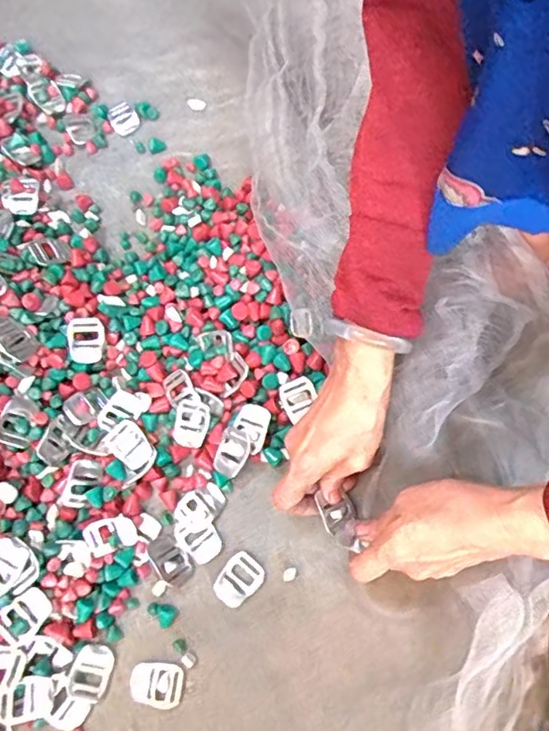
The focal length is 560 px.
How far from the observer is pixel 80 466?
0.457 m

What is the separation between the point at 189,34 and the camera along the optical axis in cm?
57.9

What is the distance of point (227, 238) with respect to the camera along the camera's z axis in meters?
0.520

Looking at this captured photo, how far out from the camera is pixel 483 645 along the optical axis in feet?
1.185

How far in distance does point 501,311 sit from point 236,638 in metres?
0.315

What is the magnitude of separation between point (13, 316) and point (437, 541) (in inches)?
14.84

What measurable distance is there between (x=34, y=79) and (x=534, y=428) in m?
0.579

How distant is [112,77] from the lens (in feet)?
1.961

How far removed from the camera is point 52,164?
0.565m

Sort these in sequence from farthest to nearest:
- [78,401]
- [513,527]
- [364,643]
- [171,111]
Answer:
[171,111] → [78,401] → [364,643] → [513,527]

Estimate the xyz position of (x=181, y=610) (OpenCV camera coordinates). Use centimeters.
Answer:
(-7.3, 19.4, 44.0)

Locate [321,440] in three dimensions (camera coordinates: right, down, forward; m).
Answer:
(0.033, 0.053, 0.398)

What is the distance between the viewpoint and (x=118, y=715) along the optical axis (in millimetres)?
419

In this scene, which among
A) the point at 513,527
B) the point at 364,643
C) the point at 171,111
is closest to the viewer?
the point at 513,527

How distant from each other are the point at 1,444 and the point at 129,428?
0.326 ft

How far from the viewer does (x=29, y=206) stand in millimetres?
534

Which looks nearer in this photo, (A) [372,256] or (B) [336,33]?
(A) [372,256]

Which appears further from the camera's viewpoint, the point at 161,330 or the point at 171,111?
the point at 171,111

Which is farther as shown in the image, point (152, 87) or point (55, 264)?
point (152, 87)

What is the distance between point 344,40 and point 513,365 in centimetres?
27.9

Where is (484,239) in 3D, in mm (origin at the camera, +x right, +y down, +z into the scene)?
(147, -88, 396)

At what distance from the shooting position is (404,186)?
346 mm

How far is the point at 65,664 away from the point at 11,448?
0.172 metres
